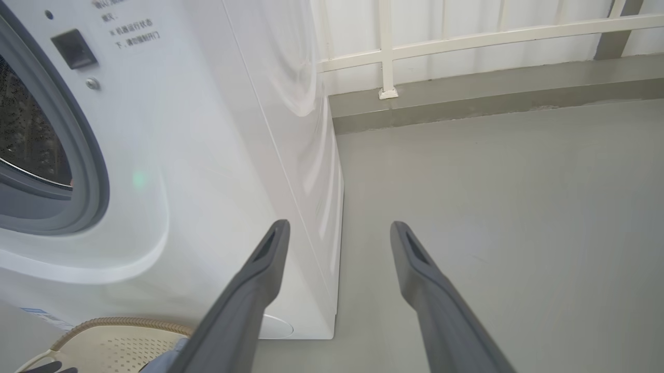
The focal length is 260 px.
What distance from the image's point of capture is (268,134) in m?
0.21

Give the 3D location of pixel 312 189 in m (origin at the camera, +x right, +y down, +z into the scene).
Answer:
(-0.029, 0.005, 0.341)

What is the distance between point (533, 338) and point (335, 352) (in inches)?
11.38

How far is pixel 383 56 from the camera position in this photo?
81.5 centimetres

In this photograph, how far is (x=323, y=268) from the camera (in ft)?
1.20

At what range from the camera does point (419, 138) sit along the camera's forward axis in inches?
31.80

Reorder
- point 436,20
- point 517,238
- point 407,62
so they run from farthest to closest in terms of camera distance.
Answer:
point 407,62 > point 436,20 > point 517,238

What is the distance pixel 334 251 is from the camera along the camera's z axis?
47.3 cm

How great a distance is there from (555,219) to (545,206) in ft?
0.13

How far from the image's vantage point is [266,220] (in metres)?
0.21

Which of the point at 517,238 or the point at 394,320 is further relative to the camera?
the point at 517,238

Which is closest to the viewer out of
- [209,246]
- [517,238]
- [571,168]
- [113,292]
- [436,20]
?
[209,246]

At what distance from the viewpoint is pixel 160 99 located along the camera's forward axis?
0.492ft

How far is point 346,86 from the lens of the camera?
95.5cm

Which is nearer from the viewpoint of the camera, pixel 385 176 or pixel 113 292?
pixel 113 292

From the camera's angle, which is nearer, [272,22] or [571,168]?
[272,22]

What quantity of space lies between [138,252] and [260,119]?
0.23m

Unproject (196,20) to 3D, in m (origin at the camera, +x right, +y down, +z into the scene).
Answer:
(-0.072, -0.086, 0.129)

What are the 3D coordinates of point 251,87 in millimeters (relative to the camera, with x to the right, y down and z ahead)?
(-60, -72, 186)

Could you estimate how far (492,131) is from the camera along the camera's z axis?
0.76 m

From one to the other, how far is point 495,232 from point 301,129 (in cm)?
43.8

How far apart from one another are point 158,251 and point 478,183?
25.30 inches

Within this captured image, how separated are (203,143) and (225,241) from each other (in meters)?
0.11
